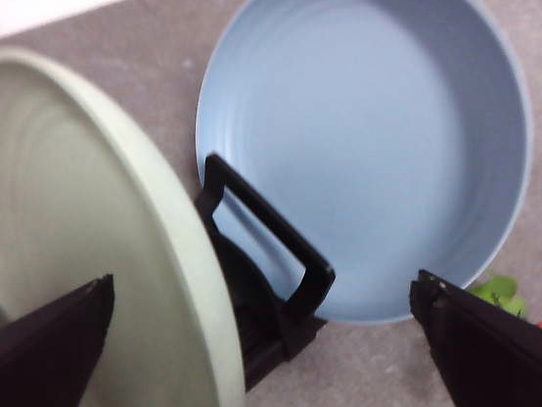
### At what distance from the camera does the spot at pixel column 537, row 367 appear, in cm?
Maybe 6.8 cm.

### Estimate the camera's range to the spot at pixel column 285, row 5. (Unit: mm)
Its depth is about 260 mm.

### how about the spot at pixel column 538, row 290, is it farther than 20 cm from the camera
yes

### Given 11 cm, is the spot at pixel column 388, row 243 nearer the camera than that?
no

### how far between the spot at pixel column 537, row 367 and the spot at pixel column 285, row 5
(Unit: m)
Close to 0.240 m.

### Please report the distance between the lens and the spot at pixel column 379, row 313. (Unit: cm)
The camera is 24.5 cm from the spot at pixel column 379, row 313.

